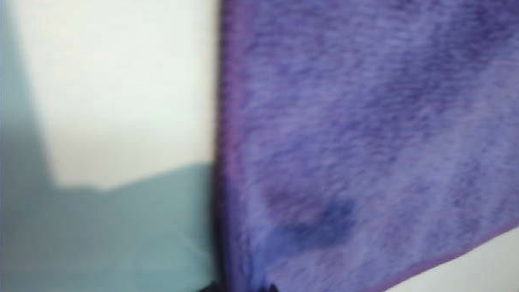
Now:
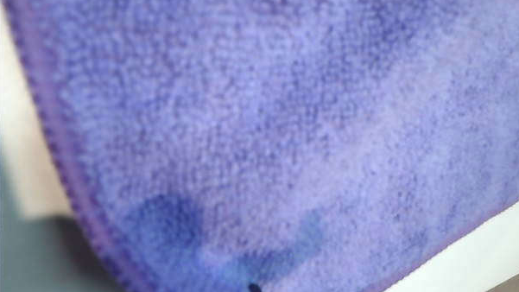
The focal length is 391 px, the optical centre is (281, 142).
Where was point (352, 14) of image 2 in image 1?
[458, 15]
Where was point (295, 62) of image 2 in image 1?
[407, 52]
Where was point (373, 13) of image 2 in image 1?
[475, 16]
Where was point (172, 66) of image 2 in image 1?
[322, 44]
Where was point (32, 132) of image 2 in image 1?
[212, 86]
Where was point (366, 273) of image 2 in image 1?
[423, 251]
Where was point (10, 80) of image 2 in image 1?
[205, 42]
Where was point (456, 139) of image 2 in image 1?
[516, 138]
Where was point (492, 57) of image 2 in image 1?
out of view
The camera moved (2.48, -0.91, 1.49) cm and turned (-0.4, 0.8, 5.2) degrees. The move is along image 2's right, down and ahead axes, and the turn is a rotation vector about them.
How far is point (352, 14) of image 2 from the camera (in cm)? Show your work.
Same point in image 1: (458, 15)
Lens distortion: small
Without the rotation = (458, 15) rotated by (0.4, -0.8, -5.2) degrees = (440, -2)
Shift in x = 440 − 352 = 88 px
Pixels from centre = 440 − 281 = 159 px
Depth = (focal length × move right − pixels from centre × move ahead) ÷ shift = (391 × 2.48 − 159 × 1.49) ÷ 88 = (969.68 − 236.91) ÷ 88 = 732.77 ÷ 88 = 8.3 cm
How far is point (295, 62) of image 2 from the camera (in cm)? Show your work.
Same point in image 1: (407, 52)
Lens distortion: small
Without the rotation = (407, 52) rotated by (0.4, -0.8, -5.2) degrees = (392, 39)
Shift in x = 392 − 295 = 97 px
Pixels from centre = 392 − 281 = 111 px
Depth = (focal length × move right − pixels from centre × move ahead) ÷ shift = (391 × 2.48 − 111 × 1.49) ÷ 97 = (969.68 − 165.39) ÷ 97 = 804.29 ÷ 97 = 8.3 cm
